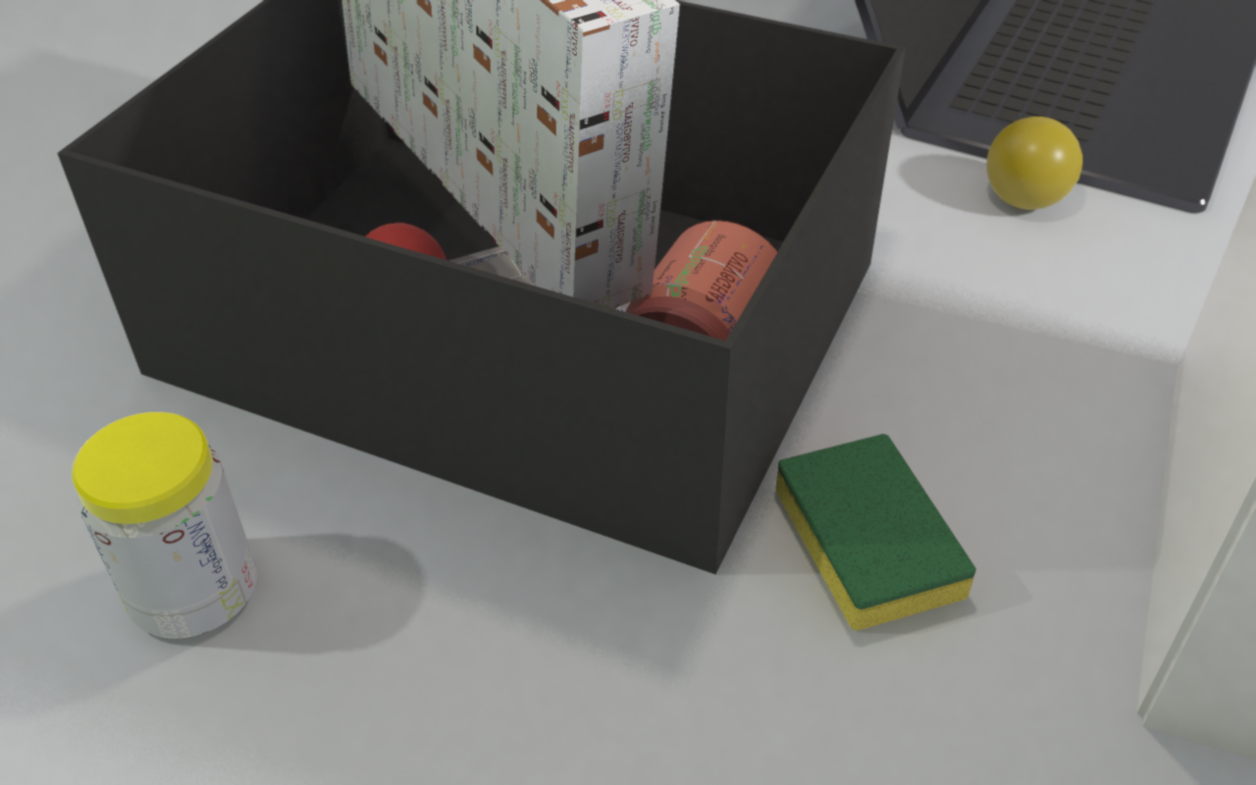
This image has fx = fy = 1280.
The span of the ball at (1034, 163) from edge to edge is 7 cm.
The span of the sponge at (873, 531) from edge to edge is 8 cm.
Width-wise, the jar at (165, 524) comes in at 7 cm.
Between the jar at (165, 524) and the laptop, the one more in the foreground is the jar.
